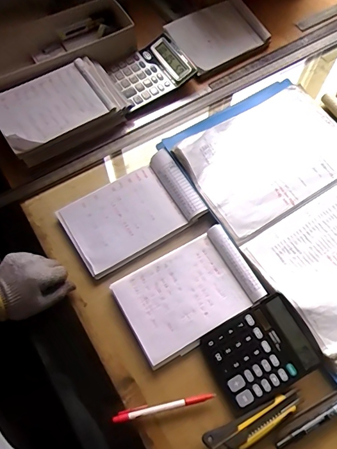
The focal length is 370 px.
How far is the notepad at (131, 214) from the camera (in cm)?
62.0
